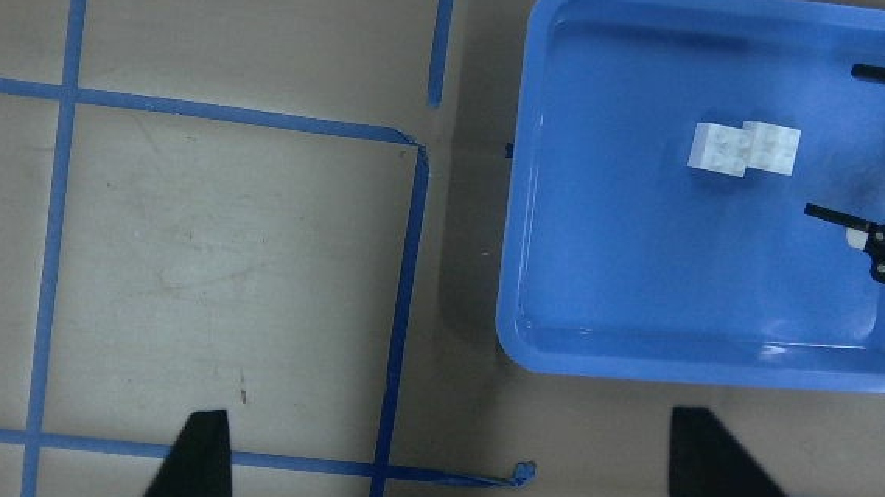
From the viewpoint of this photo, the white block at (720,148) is 48.0 cm away.
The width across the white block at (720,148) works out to 3.4 cm.
